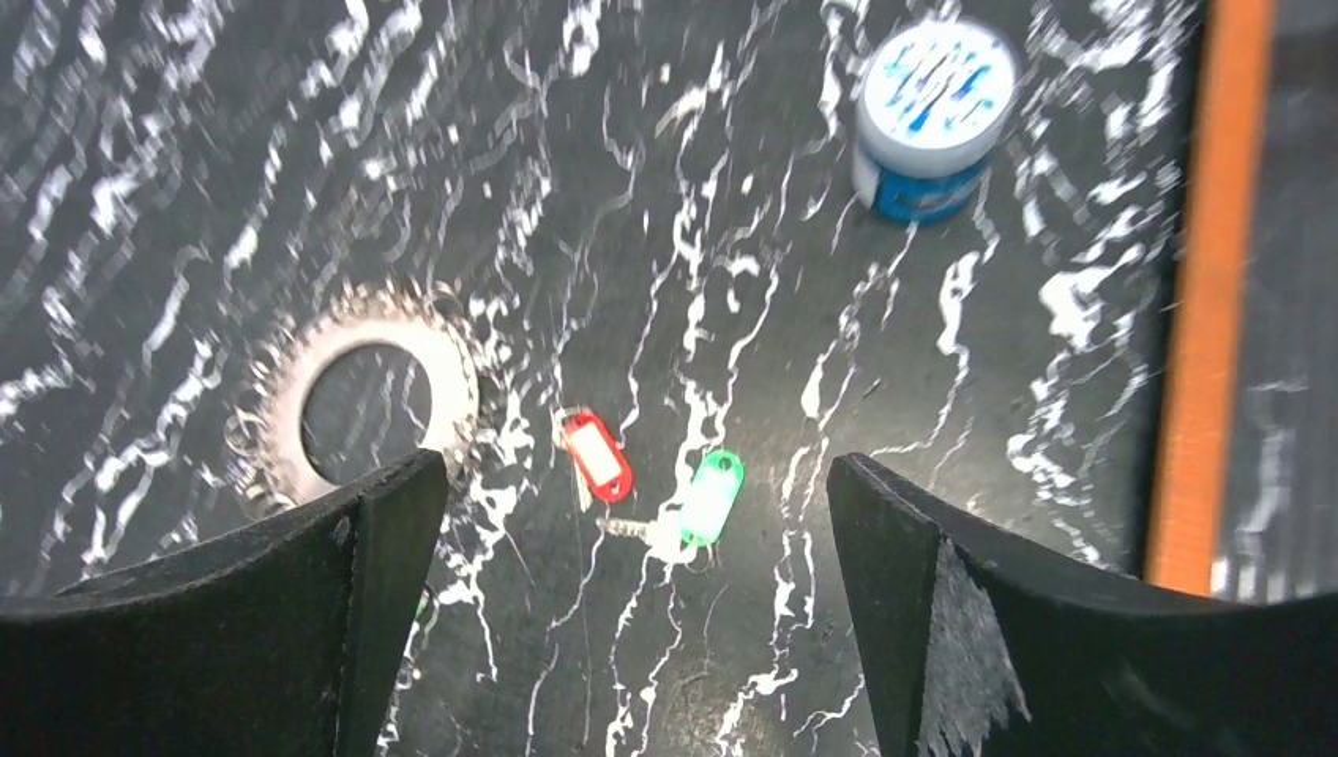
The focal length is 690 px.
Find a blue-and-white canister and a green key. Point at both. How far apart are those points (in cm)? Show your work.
Blue-and-white canister: at (941, 78), depth ≈ 29.1 cm
Green key: at (717, 481), depth ≈ 33.8 cm
Difference across the image ≈ 20.2 cm
Depth difference = 33.8 − 29.1 = 4.7 cm
Straight-line distance = √(difference across the image² + depth difference²) = √(20.2² + 4.7²) = 20.7 cm
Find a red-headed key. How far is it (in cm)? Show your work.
Position in the image: (592, 445)
Edges: (574, 415), (621, 497)
Apparent span = √((621 − 574)² + (497 − 415)²) = 95 px
True span ≈ 5.0 cm
Depth = focal length × true span / apparent span = 690 × 5.0 / 95 = 36.3 cm
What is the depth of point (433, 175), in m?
0.418
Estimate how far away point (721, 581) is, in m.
0.330
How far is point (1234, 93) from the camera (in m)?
0.309
